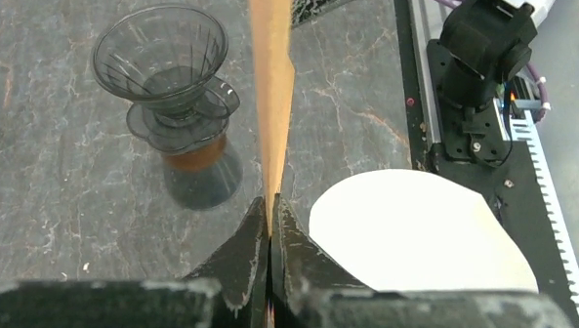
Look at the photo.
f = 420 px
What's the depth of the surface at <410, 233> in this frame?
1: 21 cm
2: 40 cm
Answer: 1
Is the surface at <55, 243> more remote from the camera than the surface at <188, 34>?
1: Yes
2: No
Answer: 1
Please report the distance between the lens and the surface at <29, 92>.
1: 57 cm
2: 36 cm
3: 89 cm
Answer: 1
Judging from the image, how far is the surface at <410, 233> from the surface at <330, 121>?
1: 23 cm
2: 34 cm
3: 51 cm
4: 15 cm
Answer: 2
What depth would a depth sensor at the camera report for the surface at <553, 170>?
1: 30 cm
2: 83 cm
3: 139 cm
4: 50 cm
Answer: 4
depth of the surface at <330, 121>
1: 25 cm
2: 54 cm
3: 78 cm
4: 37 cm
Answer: 2
